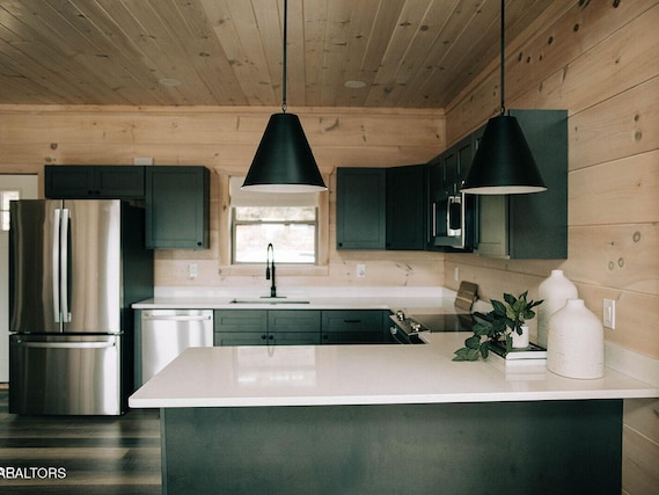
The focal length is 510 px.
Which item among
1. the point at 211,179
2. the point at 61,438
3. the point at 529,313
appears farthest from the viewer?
the point at 211,179

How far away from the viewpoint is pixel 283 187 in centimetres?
222

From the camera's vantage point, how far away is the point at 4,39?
3.15 meters

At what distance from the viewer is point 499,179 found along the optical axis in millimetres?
1836

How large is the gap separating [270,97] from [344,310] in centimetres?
193

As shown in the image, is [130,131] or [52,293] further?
[130,131]

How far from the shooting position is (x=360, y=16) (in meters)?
2.77

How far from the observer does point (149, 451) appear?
3.26 metres

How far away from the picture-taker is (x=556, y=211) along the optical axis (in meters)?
2.38

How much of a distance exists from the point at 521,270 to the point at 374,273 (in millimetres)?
1965

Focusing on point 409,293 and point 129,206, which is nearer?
point 129,206

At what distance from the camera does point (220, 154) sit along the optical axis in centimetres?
472

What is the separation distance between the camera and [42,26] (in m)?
2.93

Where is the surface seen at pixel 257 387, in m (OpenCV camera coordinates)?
(-0.26, 0.50, 1.81)

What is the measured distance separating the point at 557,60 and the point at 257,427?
2.26 m

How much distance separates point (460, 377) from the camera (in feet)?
6.41

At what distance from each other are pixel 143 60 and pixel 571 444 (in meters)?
3.39

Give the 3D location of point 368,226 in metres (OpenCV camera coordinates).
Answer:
(0.35, -0.18, 4.49)

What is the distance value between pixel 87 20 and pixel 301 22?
1193mm

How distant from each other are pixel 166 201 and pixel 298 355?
2594mm

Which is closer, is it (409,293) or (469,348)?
(469,348)

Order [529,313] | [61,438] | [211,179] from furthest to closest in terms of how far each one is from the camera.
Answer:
[211,179] > [61,438] > [529,313]

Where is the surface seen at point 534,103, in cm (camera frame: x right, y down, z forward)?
(116, -81, 286)
